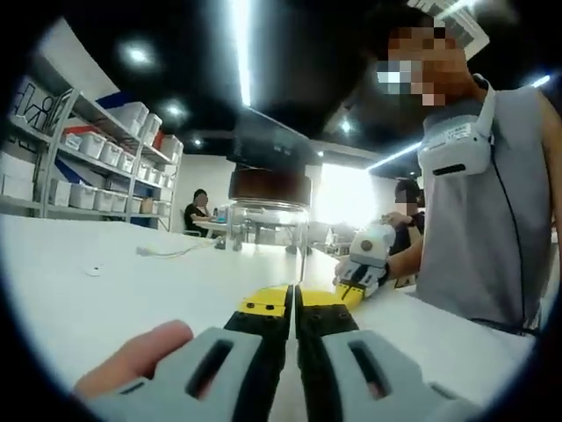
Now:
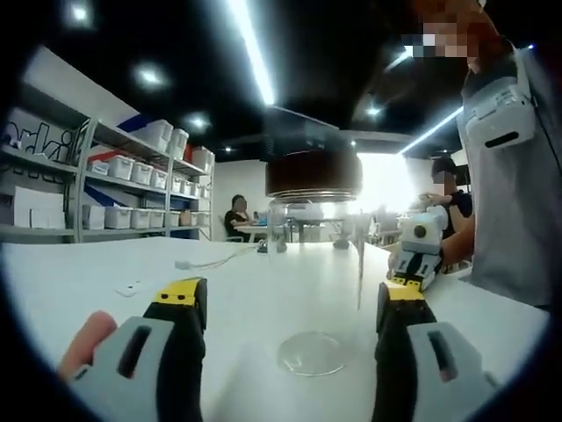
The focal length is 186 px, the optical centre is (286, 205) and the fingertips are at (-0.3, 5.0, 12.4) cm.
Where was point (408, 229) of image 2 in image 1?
[356, 242]
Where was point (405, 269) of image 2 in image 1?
[349, 277]
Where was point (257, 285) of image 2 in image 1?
[212, 278]
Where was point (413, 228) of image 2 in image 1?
[360, 241]
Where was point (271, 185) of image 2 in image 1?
[235, 189]
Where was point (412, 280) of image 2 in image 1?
[355, 287]
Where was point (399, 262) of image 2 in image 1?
[346, 271]
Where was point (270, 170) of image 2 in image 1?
[235, 174]
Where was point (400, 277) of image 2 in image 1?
[345, 284]
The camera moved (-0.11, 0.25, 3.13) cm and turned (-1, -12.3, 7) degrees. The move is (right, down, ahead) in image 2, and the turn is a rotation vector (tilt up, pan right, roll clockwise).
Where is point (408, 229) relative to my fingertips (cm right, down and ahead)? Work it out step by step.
Same point in image 1: (356, 242)
Lens distortion: too large to triangulate
Depth by eye: about 27.1 cm
Right of the camera: about 21.3 cm
Down from the camera: about 4.3 cm
Offset = (right, down, depth) - fingertips = (21.3, 4.3, 27.1) - (-0.3, 5.0, 12.4) = (21.6, -0.7, 14.7) cm
Is that point where the fingertips would close? no
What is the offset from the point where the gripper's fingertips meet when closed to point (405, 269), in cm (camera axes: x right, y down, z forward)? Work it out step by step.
Same point in image 1: (349, 277)
Lens distortion: too large to triangulate
Depth by eye: about 24.8 cm
Right of the camera: about 19.7 cm
Down from the camera: about 10.6 cm
Offset = (right, down, depth) - fingertips = (19.7, 10.6, 24.8) - (-0.3, 5.0, 12.4) = (20.0, 5.6, 12.4) cm
Is that point where the fingertips would close? no
